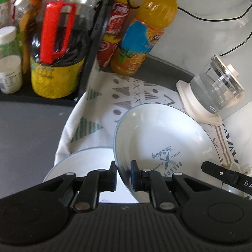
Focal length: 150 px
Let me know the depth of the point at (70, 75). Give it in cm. 21.3 centimeters
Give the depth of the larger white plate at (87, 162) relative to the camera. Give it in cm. 21.7 centimeters
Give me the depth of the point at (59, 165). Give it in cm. 18.8 centimeters
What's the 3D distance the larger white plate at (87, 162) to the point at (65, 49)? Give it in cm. 17.8 centimeters
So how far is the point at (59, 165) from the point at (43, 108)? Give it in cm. 13.1 centimeters
